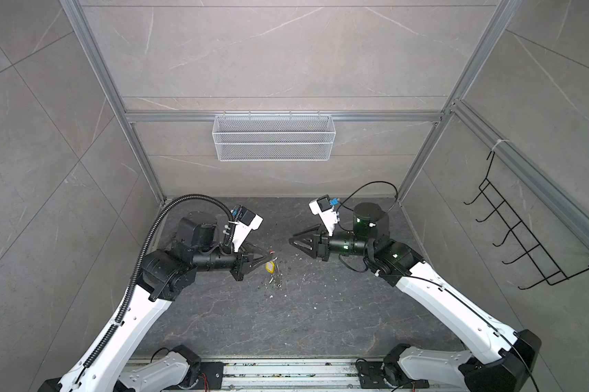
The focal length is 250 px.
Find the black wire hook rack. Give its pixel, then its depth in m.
(531, 246), 0.661 m
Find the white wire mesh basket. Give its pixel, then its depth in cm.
(289, 141), 90.0 cm
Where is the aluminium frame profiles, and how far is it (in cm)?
(457, 108), 87.3 cm
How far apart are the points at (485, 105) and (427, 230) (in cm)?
50.6
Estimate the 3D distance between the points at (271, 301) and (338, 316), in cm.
23.8
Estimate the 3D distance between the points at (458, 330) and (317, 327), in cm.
46.8
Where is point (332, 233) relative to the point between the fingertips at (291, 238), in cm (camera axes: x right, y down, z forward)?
9.3, -1.7, -5.5
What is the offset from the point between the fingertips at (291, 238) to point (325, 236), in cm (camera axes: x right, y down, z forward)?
7.0, -1.1, -8.5
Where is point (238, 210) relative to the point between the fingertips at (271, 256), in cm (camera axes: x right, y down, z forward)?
-6.7, -10.8, -8.8
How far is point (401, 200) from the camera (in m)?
1.270
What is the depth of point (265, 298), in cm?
90.8
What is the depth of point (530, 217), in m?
0.662
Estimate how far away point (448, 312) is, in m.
0.443
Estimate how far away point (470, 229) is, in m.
0.857
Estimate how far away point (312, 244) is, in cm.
60.2
